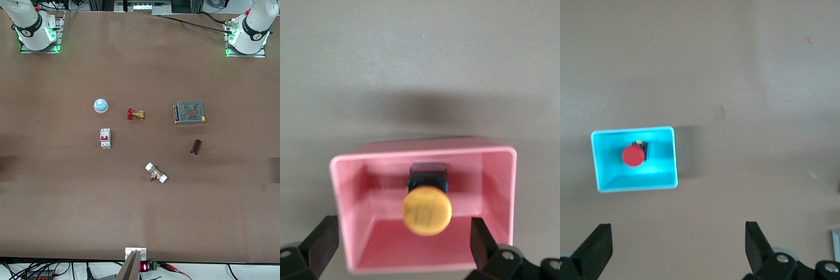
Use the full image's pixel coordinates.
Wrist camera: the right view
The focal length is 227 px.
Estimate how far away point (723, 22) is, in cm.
43.3
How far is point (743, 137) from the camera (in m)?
0.465
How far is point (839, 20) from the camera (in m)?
0.437
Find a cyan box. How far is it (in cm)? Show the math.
Pixel: (664, 169)
Endpoints: (594, 162), (675, 157)
Apparent span = √((675 - 594)² + (162 - 157)²) = 81 px
Actual span ≈ 15.5 cm
Distance from the camera = focal length · actual span / apparent span = 227 · 15.5 / 81 = 43.4 cm
